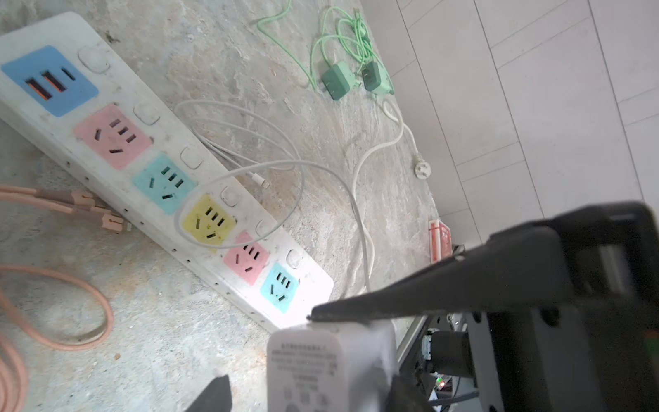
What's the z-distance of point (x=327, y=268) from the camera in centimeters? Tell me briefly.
The camera's distance to point (x=327, y=268) comes out to 35 centimeters.

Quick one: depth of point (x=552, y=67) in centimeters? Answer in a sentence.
Seen from the camera, point (x=552, y=67) lies at a depth of 54 centimeters.

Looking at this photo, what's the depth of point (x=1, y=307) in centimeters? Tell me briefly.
The range from the camera to point (x=1, y=307) is 14 centimeters.

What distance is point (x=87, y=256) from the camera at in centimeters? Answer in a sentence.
From where the picture was taken, point (x=87, y=256) is about 18 centimeters away.

